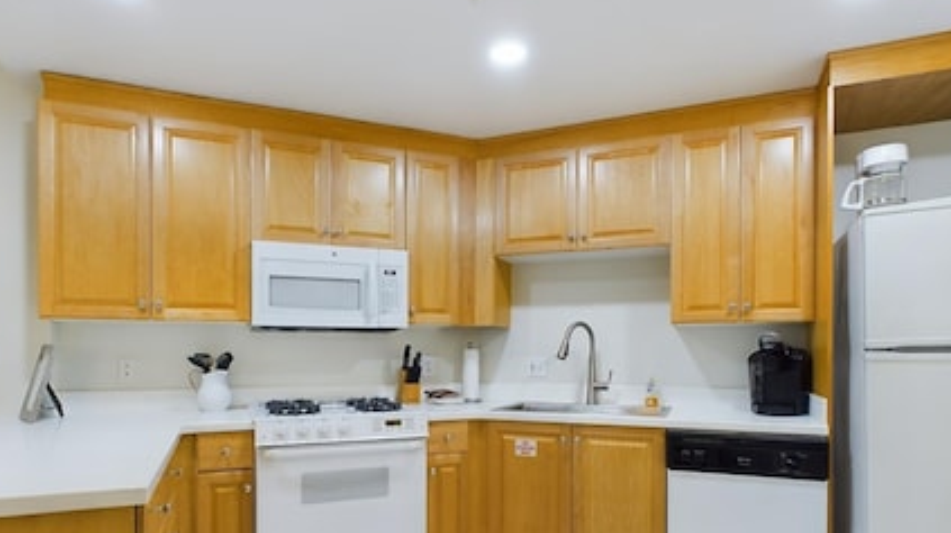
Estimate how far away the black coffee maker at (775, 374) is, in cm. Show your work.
Edge pixels: (774, 333), (774, 416)
True size ≈ 36.8 cm
Size in the image = 416 - 333 = 83 px
Focal length ≈ 610 px
Depth = focal length × true size / size in the image = 610 × 36.8 / 83 = 270.5 cm
